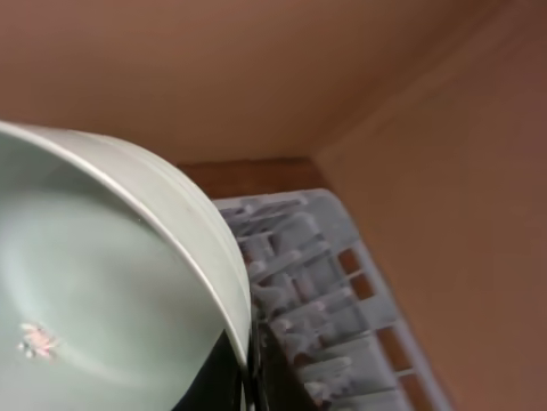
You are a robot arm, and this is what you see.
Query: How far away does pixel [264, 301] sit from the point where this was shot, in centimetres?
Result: 40.5
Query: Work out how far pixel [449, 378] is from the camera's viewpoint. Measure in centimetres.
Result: 56.5
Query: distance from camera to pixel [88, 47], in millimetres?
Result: 237
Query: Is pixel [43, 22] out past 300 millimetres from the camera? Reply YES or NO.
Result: NO
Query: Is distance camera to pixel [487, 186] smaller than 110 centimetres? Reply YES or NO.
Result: YES
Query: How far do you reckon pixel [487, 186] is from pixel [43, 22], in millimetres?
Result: 534
